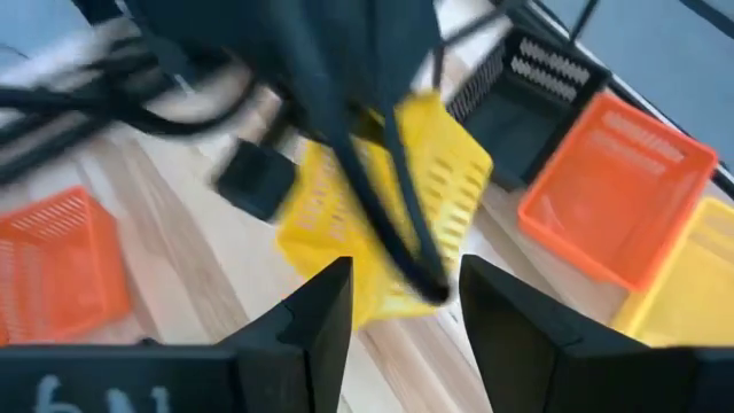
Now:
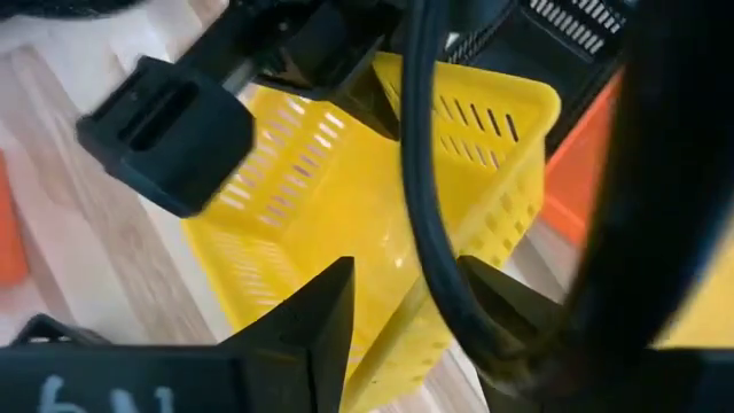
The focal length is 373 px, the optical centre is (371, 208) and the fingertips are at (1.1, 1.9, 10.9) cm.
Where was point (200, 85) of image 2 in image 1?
[268, 155]
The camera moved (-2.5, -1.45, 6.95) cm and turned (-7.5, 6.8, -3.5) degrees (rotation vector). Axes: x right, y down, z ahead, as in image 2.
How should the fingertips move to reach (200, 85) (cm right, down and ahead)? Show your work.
Match in image 1: (268, 155)
Lens distortion: small, but there's too little parallax to triangulate reliably
Estimated depth ~ 9.2 cm
Right of the camera = (x - centre x) * depth / focal length = (200 - 371) * 9.2 / 373 = -4.2 cm
Down from the camera = (y - centre y) * depth / focal length = (85 - 208) * 9.2 / 373 = -3.0 cm
From the fingertips = (right, down, depth) - fingertips = (-4.2, -3.0, 9.2) - (1.1, 1.9, 10.9) = (-5.3, -4.9, -1.7) cm
Would closing now pinch that exact spot? no
